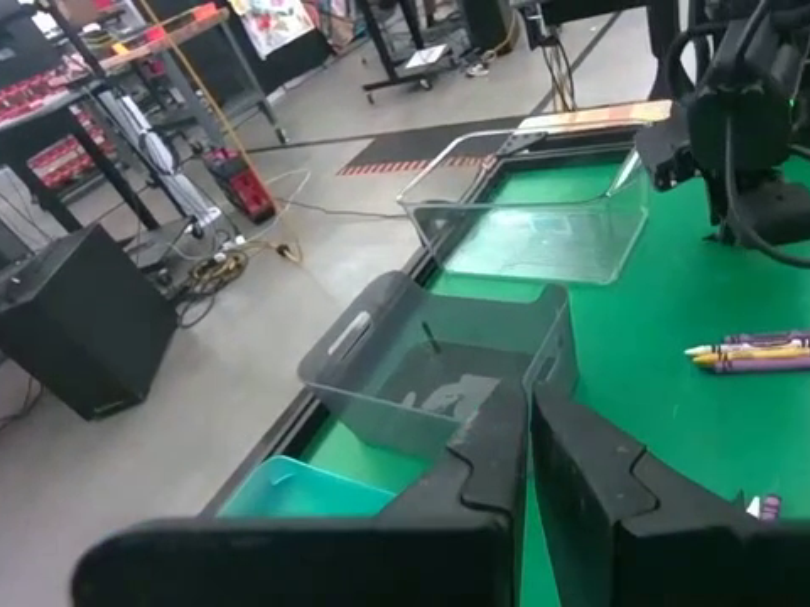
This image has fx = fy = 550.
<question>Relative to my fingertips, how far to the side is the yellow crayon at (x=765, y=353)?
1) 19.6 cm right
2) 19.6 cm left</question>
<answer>1</answer>
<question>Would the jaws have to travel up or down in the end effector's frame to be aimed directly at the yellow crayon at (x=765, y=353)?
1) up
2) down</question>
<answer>2</answer>
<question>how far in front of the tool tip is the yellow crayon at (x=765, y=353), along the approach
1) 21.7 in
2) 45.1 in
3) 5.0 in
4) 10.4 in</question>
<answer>4</answer>
